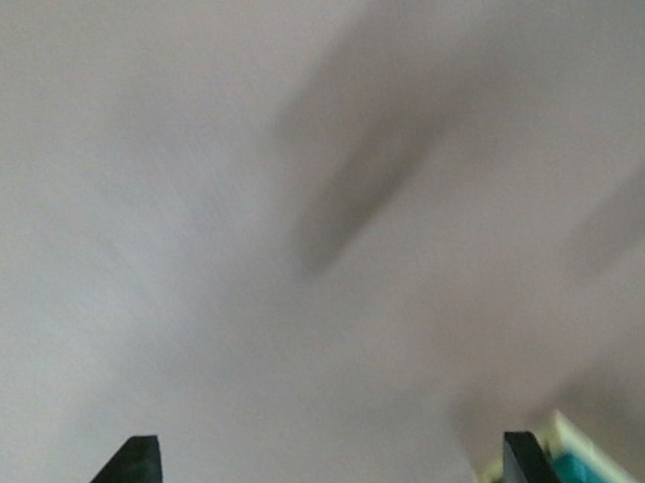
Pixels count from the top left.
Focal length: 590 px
How far is pixel (487, 127) to pixel (255, 48)?
A. 2.8 inches
B. 1.8 inches
C. 0.8 inches
D. 1.2 inches
A. 2.8 inches
How far is pixel (354, 45) to pixel (65, 85)?
A. 3.5 inches
B. 1.0 inches
C. 1.9 inches
A. 3.5 inches
How far is pixel (47, 250) to pixel (39, 273)?
A. 0.9 inches
B. 0.4 inches
B. 0.4 inches
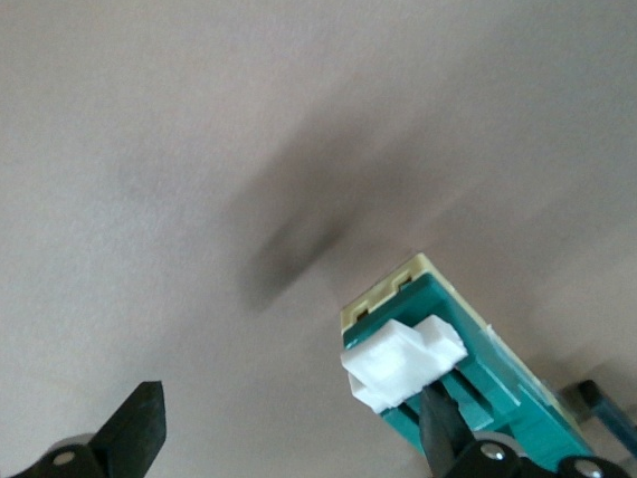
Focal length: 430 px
How far is pixel (245, 21) to pixel (91, 466)?
A. 5.3 inches
B. 1.0 inches
C. 1.7 inches
D. 3.0 inches
A. 5.3 inches
How far is pixel (208, 307) to pixel (417, 457)?
A. 11.1 inches
B. 2.4 inches
C. 5.1 inches
D. 1.1 inches
C. 5.1 inches
How far is pixel (173, 108) to pixel (435, 103)?
A. 3.7 inches
B. 1.7 inches
A. 3.7 inches
